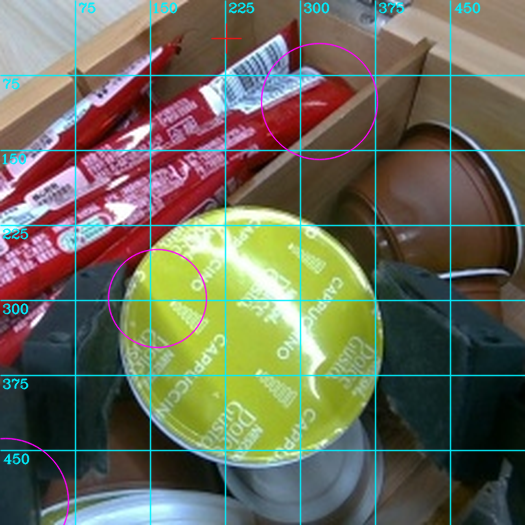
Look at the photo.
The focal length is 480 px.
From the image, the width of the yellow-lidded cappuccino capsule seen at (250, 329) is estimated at 45 millimetres.
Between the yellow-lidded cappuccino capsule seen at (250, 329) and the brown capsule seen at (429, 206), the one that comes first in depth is the yellow-lidded cappuccino capsule.
